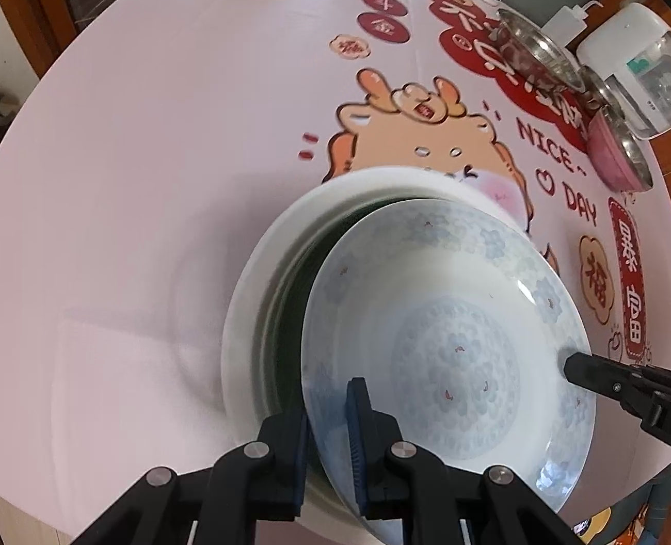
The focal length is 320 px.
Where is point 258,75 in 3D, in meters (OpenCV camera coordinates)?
(-0.053, -0.146, 0.195)

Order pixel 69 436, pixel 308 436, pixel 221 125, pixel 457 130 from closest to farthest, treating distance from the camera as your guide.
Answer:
pixel 308 436 < pixel 69 436 < pixel 221 125 < pixel 457 130

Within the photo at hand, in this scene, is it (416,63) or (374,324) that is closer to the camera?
(374,324)

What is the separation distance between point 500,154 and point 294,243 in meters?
0.20

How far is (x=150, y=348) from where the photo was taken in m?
0.14

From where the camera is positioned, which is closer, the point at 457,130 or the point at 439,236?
the point at 439,236

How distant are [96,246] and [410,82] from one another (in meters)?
0.26

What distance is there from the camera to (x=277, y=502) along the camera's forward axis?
6.0 cm

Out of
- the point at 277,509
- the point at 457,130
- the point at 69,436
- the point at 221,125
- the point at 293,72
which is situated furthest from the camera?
the point at 457,130

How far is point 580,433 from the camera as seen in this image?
0.13 m

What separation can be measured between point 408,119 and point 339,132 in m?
0.06

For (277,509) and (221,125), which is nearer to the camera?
(277,509)

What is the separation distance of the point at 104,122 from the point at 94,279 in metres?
0.12

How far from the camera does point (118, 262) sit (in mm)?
145

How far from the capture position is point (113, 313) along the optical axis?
139 millimetres

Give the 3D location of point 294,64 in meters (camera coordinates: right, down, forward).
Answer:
(-0.029, -0.162, 0.206)

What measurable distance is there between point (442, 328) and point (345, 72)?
0.20m

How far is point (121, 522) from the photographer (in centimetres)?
4.1

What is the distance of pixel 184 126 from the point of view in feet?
0.57

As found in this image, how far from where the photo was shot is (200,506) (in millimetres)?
57

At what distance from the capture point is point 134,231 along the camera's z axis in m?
0.15

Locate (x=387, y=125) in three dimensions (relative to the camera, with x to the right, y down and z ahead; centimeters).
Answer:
(3.7, -10.6, 20.9)

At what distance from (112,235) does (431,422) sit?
7.72 inches
